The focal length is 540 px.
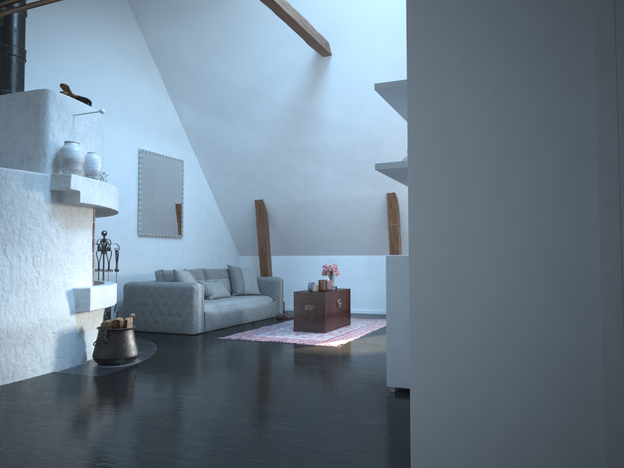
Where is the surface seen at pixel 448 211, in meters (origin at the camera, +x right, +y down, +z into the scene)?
(0.37, -0.06, 1.44)

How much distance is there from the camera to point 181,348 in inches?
213

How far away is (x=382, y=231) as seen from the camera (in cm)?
847

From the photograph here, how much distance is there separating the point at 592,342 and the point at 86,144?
4.78m

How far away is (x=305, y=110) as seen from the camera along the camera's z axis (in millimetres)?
7529

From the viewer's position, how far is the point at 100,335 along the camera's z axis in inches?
182

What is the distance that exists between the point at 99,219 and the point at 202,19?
293 cm

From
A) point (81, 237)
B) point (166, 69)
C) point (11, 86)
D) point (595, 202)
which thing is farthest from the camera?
point (166, 69)

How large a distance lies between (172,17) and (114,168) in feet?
7.13

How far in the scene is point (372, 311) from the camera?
8.80 meters

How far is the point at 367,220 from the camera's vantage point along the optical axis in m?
8.42

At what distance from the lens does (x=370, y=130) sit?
741cm

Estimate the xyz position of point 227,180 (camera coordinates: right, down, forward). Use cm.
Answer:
(-137, -87, 878)

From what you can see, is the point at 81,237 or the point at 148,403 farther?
the point at 81,237

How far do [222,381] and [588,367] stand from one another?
327cm

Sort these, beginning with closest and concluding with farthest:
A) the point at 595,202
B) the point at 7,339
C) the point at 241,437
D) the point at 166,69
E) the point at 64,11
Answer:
the point at 595,202 < the point at 241,437 < the point at 7,339 < the point at 64,11 < the point at 166,69

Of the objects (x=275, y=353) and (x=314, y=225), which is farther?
(x=314, y=225)

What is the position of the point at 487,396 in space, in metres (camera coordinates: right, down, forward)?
(0.42, 0.39, 1.29)

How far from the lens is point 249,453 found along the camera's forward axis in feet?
8.19

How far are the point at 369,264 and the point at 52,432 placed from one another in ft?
21.4

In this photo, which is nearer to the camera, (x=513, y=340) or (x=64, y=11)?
(x=513, y=340)

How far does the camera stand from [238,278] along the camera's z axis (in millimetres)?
8186

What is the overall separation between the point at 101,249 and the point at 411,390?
18.1 feet
